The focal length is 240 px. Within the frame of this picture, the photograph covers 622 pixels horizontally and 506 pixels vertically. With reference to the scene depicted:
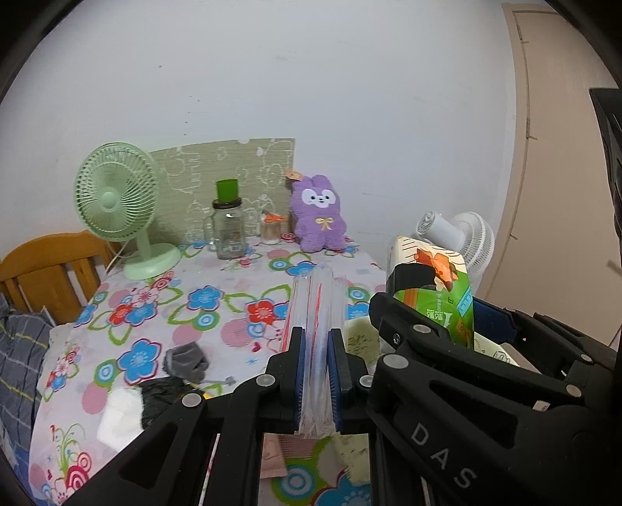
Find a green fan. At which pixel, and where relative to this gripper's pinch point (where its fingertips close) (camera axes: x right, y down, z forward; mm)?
(117,202), offset (-385, -171, 206)

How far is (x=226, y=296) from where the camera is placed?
437 millimetres

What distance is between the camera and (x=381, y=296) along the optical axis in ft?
0.391

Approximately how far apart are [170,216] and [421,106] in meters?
0.891

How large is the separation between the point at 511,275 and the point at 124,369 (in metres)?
1.447

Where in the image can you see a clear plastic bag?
[317,308]

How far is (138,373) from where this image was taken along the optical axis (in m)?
0.262

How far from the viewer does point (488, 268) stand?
1063mm

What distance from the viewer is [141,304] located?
39.4 centimetres

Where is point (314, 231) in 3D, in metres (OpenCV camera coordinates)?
(0.002, -0.103, 0.593)

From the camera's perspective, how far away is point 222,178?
23.48 inches

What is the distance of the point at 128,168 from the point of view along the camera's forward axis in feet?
1.049

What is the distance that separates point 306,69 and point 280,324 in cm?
65.8

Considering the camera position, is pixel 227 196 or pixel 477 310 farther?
pixel 227 196

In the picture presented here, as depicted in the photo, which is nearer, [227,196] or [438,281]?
[438,281]

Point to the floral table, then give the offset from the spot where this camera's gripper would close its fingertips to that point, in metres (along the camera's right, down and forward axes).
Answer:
[194,311], offset (-0.216, 0.037, 0.264)

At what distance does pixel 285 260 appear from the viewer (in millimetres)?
570

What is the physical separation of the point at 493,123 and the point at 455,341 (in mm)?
1186

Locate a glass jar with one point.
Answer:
(229, 230)

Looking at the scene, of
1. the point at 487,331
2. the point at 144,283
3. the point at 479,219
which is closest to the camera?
the point at 487,331

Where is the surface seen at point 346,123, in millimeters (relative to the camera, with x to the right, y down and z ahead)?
(99, -439, 607)
